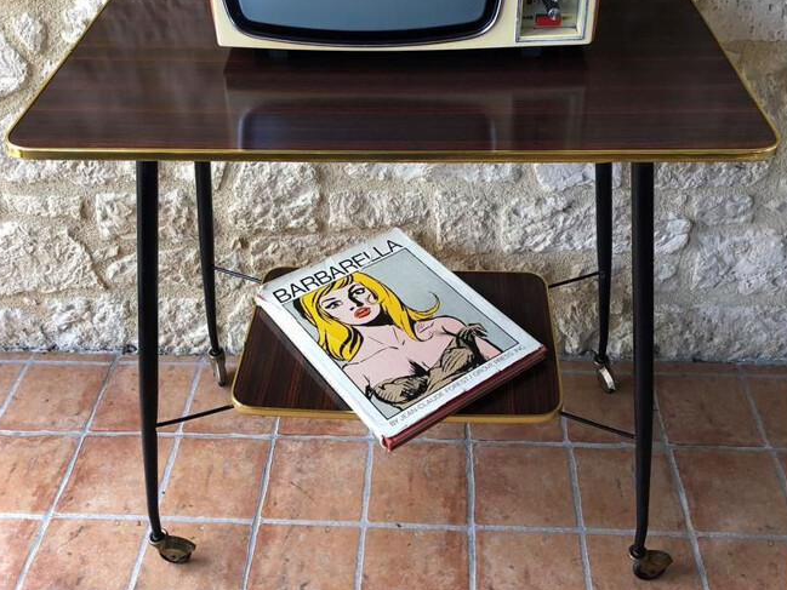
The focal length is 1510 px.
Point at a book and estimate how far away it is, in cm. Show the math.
Location: (397, 333)
Opposite edges: (263, 285), (513, 374)
Size in the image = sqrt((513 - 263)^2 + (374 - 285)^2) = 265 px
Actual size ≈ 29.6 cm
Distance from the camera = focal length * actual size / size in the image = 1510 * 29.6 / 265 = 168.7 cm
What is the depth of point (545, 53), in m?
1.512
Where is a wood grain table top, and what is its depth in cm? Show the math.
Location: (395, 96)
Opposite edges: (32, 102), (747, 90)
Size in the image = sqrt((747 - 32)^2 + (102 - 90)^2) = 715 px
Actual size ≈ 68.1 cm
Distance from the camera = focal length * actual size / size in the image = 1510 * 68.1 / 715 = 143.8 cm
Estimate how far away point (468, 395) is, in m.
1.603
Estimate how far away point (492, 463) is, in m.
1.840
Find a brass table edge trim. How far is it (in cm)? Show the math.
Location: (393, 156)
Opposite edges: (11, 150), (775, 150)
Size in the image = 775 - 11 = 764 px
Actual size ≈ 68.4 cm
Distance from the camera = focal length * actual size / size in the image = 1510 * 68.4 / 764 = 135.2 cm
